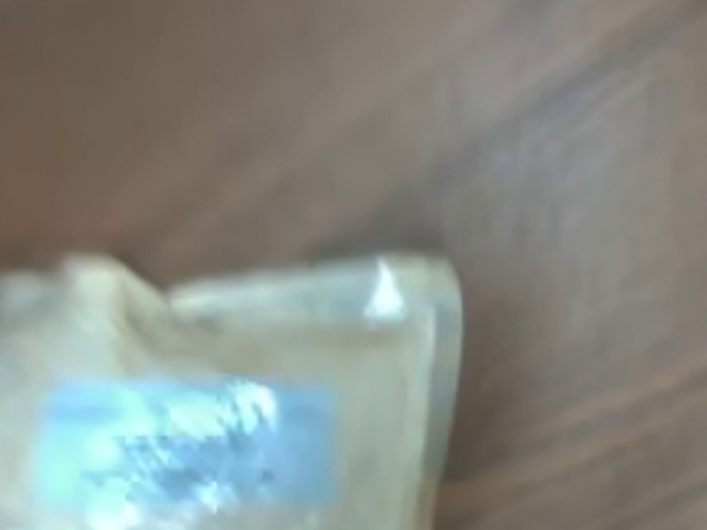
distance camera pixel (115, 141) 30 centimeters.
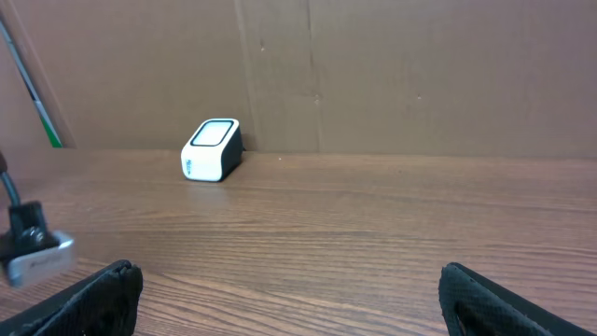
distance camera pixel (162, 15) 64 centimeters.
